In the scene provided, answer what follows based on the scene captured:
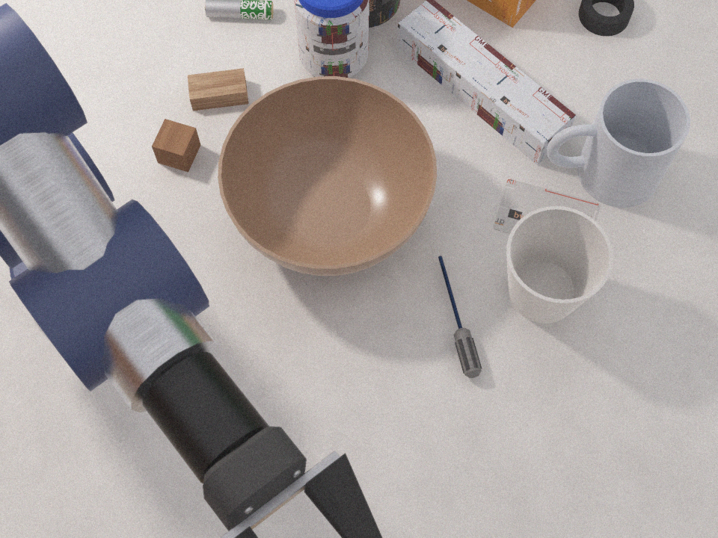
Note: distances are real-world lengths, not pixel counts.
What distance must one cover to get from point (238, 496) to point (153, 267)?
0.146 m

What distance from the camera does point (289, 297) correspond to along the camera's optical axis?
34.77 inches

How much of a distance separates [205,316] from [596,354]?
33.8 centimetres

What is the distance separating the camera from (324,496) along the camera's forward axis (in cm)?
58.3

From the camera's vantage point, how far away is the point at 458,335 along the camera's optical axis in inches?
33.65

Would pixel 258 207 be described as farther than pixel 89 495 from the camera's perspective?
Yes

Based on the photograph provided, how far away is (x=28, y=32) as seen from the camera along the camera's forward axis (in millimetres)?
573

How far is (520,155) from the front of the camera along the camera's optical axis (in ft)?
3.081

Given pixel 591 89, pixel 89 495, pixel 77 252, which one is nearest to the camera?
pixel 77 252

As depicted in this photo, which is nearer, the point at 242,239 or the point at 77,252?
the point at 77,252

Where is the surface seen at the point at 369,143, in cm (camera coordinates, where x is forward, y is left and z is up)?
(91.9, -1.0, 11.4)

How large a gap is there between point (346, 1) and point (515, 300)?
294 mm

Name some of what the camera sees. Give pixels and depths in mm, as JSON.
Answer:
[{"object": "block", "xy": [218, 89], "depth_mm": 944}, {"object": "screwdriver", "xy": [463, 337], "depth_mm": 853}]

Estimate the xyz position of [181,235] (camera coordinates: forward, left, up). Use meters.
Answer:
(0.907, 0.159, 0.031)

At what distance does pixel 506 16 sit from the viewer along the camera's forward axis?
3.236ft

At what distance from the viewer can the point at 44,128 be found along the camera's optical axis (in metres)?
0.590

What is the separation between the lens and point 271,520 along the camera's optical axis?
80.8 cm

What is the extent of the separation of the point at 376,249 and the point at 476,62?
204 millimetres
